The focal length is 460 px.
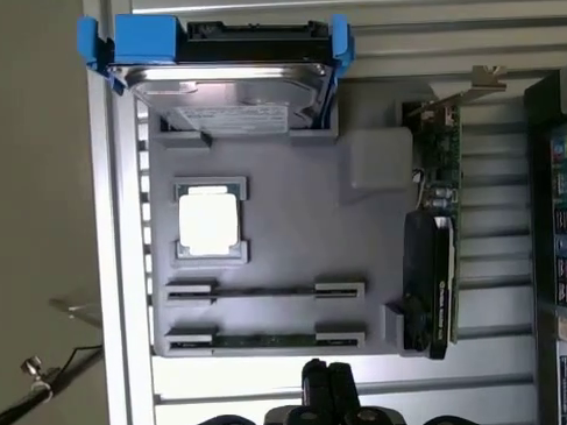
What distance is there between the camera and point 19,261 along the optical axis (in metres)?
1.222

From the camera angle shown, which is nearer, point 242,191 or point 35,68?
point 242,191

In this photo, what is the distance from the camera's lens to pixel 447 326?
272 mm

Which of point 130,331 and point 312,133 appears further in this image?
point 130,331

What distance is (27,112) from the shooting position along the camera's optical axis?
4.090 feet

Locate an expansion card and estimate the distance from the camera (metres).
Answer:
(437, 239), 0.273 metres

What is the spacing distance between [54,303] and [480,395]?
1.160 meters

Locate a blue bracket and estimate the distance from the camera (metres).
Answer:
(147, 39), 0.199 metres

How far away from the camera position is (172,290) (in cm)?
32.5

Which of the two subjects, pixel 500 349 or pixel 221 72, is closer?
pixel 221 72

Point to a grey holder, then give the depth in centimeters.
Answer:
(280,181), 34.7 centimeters

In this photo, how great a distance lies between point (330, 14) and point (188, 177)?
16.6 cm

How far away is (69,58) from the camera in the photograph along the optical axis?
124.9cm

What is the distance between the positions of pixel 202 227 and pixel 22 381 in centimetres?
117.4

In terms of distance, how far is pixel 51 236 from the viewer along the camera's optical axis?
1.222 metres

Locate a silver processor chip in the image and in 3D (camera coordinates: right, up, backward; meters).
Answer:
(207, 220), at (-0.055, -0.006, -0.334)

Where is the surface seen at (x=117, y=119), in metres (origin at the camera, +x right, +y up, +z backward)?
(-0.130, 0.073, -0.366)

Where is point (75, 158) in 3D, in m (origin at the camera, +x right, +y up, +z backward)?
(-0.554, 0.141, -1.234)

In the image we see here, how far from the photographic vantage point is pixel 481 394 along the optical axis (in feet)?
1.139

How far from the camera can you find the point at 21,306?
1.215 m

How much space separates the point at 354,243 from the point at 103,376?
110.2 cm
